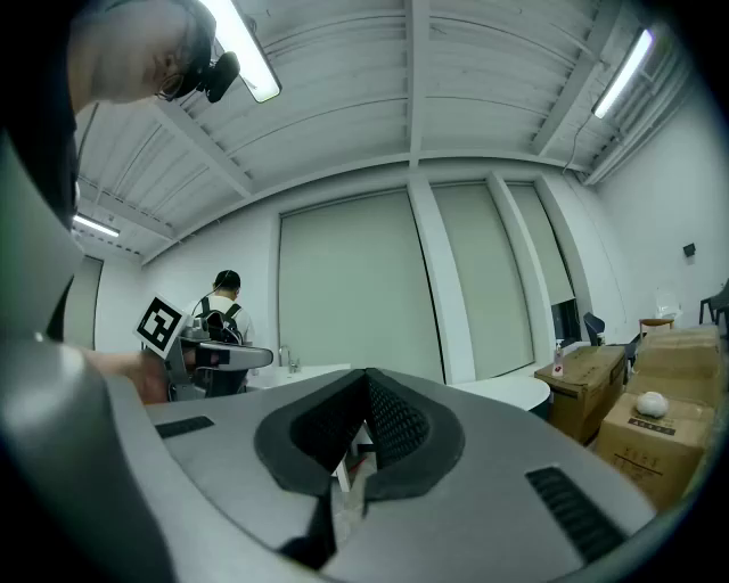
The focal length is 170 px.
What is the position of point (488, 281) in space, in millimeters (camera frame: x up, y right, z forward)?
(68, 1236, 1520)

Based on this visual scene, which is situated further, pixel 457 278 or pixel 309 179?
pixel 309 179

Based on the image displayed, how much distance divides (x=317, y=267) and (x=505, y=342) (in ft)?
6.86

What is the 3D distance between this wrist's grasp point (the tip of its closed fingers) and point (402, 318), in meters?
1.53

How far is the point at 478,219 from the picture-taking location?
165.2 cm

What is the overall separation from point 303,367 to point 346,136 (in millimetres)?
2341

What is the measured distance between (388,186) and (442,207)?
2.171 ft

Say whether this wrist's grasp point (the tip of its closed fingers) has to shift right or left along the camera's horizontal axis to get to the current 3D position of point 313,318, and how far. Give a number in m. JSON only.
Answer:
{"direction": "left", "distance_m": 0.523}

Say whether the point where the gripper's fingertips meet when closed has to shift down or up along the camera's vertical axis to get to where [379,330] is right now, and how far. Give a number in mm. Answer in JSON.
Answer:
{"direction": "down", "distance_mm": 346}

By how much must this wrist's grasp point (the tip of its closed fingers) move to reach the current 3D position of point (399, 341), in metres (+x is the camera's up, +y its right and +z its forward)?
(-0.436, 0.321, 1.437)

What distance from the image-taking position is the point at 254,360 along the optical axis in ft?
0.67

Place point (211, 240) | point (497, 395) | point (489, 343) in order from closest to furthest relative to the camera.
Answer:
point (497, 395) < point (489, 343) < point (211, 240)

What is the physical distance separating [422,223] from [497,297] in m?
1.06

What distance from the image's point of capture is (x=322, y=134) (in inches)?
53.65

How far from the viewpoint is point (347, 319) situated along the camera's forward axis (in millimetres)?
1653

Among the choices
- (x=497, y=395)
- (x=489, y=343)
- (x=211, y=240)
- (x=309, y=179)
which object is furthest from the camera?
(x=211, y=240)

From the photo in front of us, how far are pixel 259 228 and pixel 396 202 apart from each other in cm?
168.4

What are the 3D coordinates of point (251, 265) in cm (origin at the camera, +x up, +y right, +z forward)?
(26.1, -131.5, 175.8)

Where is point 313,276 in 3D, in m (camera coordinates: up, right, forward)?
(0.134, -0.555, 1.796)

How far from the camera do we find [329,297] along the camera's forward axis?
1723mm

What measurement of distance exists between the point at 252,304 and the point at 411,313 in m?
1.66

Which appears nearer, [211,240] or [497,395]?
[497,395]

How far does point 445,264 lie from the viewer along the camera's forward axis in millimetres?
1452

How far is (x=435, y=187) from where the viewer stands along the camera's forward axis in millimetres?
1804

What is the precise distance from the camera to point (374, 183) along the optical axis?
5.794 feet

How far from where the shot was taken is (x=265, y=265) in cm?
172.0

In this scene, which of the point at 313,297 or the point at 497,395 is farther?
the point at 313,297
